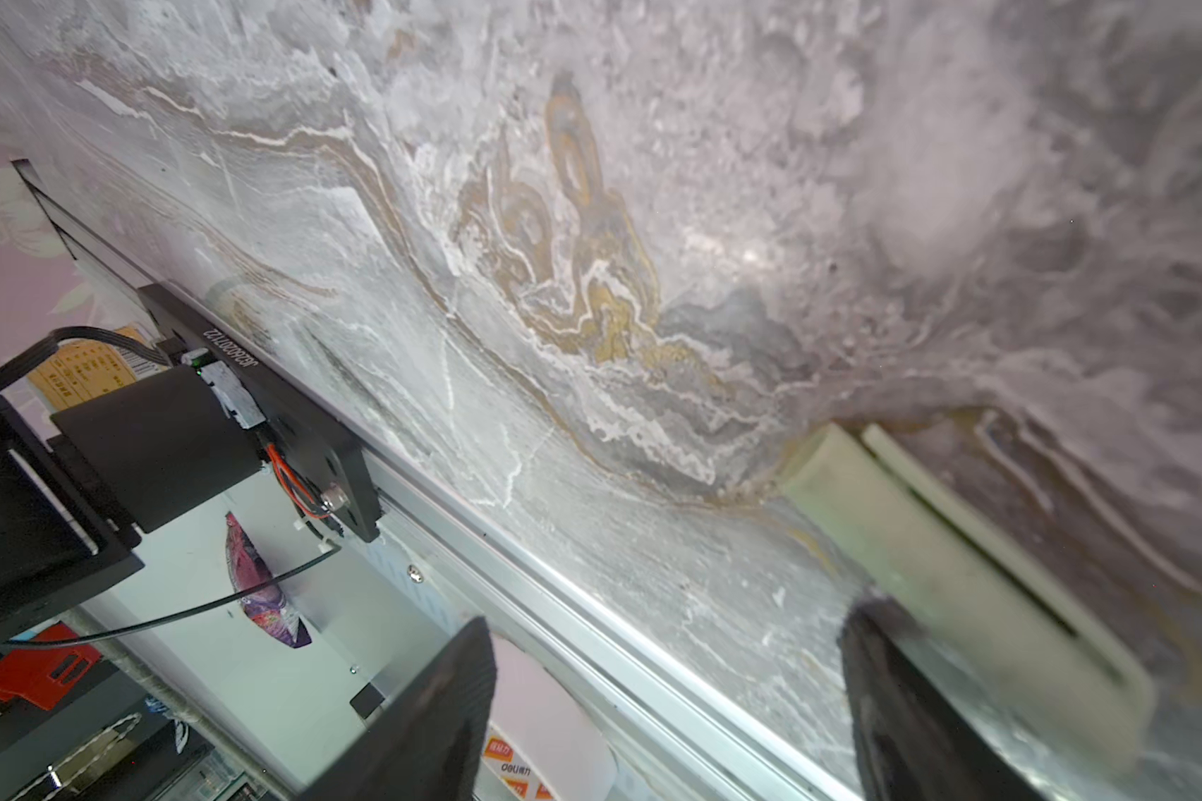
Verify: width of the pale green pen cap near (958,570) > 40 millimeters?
no
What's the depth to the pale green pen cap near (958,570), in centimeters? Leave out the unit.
7.3
